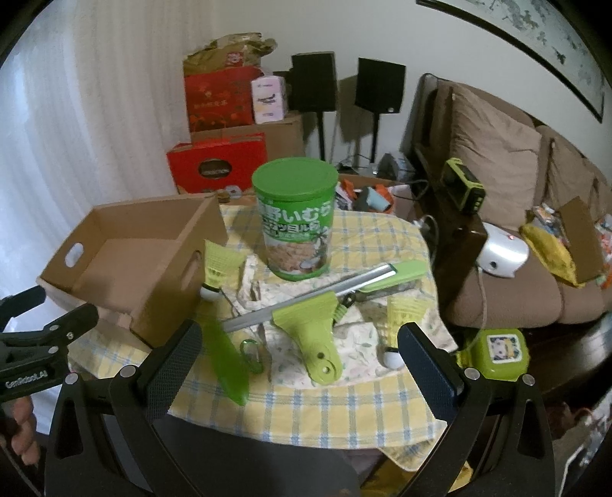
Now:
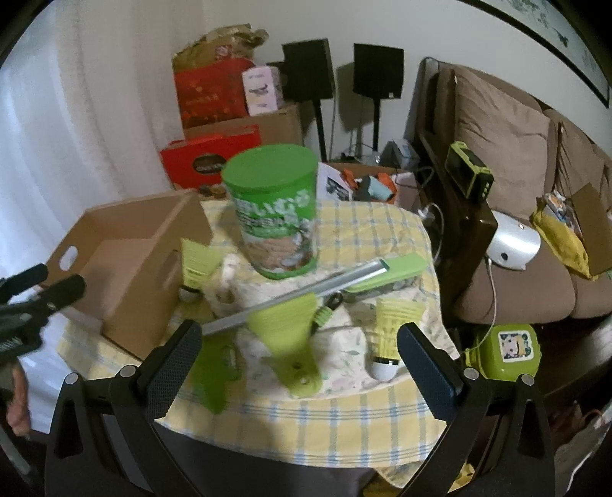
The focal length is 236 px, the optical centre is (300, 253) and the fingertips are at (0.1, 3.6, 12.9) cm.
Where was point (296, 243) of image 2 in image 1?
[316, 248]
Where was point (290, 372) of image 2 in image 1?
[313, 363]
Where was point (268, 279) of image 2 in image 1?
[285, 280]
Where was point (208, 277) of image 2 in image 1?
[229, 277]
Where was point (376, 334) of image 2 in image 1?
[386, 328]
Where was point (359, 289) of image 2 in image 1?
[370, 289]
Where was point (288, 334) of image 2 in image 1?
[313, 328]
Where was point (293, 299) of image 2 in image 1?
[315, 297]
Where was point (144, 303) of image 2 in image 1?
[169, 300]
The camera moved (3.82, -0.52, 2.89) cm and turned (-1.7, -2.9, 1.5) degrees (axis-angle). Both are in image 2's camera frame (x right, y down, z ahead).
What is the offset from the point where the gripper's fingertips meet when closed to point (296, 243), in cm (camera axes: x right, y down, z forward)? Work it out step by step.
In image 1: (316, 248)
Lens distortion: small
Corrected for the turn = (316, 248) rotated by (1.7, 2.9, -1.5) degrees = (328, 240)
Shift in x = 328 - 296 = 32 px
Pixels from centre = 328 - 300 = 28 px
Depth = (focal length * move right - pixels from centre * move ahead) / shift = (236 * 3.82 - 28 * 2.89) / 32 = (901.52 - 80.92) / 32 = 820.6 / 32 = 25.6 cm
Right of the camera = (x - centre x) * depth / focal length = (296 - 300) * 25.6 / 236 = -0.4 cm
Down from the camera = (y - centre y) * depth / focal length = (243 - 253) * 25.6 / 236 = -1.1 cm
Offset = (right, down, depth) - fingertips = (-0.4, -1.1, 25.6) - (0.1, 3.6, 12.9) = (-0.5, -4.7, 12.7) cm
Between the fingers? no
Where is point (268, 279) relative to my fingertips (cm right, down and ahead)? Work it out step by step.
In image 1: (285, 280)
Lens distortion: small
Corrected for the turn = (285, 280) rotated by (1.7, 2.9, -1.5) degrees = (298, 273)
Shift in x = 298 - 268 = 30 px
Pixels from centre = 298 - 300 = -2 px
Depth = (focal length * move right - pixels from centre * move ahead) / shift = (236 * 3.82 - (-2) * 2.89) / 30 = (901.52 - (-5.78)) / 30 = 907.3 / 30 = 30.2 cm
Right of the camera = (x - centre x) * depth / focal length = (268 - 300) * 30.2 / 236 = -4.1 cm
Down from the camera = (y - centre y) * depth / focal length = (279 - 253) * 30.2 / 236 = 3.3 cm
Offset = (right, down, depth) - fingertips = (-4.1, 3.3, 30.2) - (0.1, 3.6, 12.9) = (-4.2, -0.3, 17.3) cm
Between the fingers? no
